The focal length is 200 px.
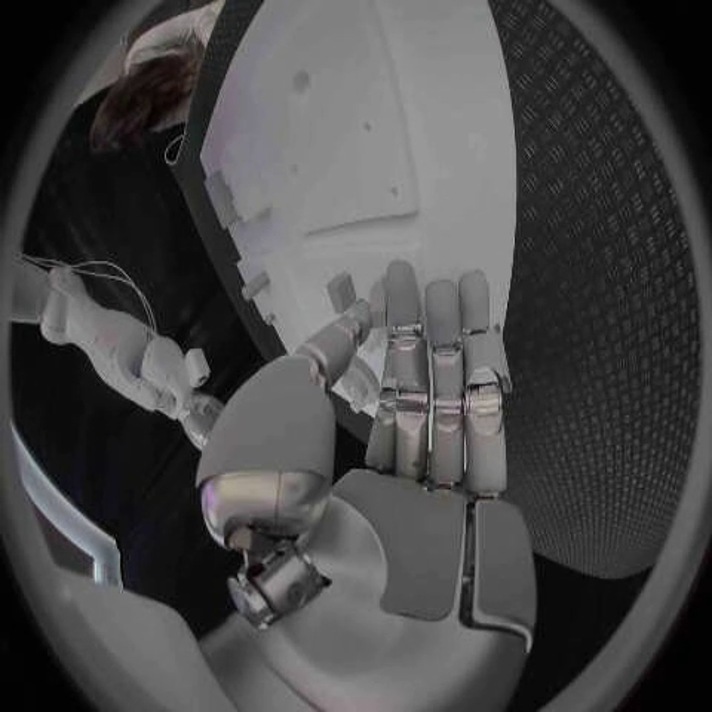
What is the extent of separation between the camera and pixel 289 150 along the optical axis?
0.113 metres

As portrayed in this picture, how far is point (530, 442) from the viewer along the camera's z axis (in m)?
0.139

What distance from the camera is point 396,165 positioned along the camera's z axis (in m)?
0.085

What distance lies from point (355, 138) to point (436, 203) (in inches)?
2.10

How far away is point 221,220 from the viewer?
0.640 feet

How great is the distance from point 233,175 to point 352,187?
0.558ft

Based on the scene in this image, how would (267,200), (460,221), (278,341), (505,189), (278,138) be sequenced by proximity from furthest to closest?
(278,341) → (267,200) → (278,138) → (460,221) → (505,189)

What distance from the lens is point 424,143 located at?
76mm

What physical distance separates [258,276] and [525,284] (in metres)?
0.267

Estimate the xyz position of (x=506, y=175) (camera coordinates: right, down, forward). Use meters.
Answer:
(0.066, -0.065, 0.063)

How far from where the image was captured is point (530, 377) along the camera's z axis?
0.363 ft

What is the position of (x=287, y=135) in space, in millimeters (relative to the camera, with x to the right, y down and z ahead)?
(-52, -127, 106)

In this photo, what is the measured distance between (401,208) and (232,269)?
431mm

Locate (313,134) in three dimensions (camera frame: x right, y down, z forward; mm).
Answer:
(-29, -113, 97)

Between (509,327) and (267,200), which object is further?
(267,200)

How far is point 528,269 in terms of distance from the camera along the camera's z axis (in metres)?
0.080

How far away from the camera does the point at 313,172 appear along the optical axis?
11.5 centimetres

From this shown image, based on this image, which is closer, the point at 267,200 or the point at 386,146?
the point at 386,146

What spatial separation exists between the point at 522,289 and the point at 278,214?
20.9 centimetres

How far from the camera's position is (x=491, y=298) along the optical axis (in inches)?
3.97

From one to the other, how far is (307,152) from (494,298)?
14.0 centimetres

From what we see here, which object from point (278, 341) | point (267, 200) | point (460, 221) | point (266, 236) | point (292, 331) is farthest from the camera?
point (278, 341)

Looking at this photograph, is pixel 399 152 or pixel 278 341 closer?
pixel 399 152
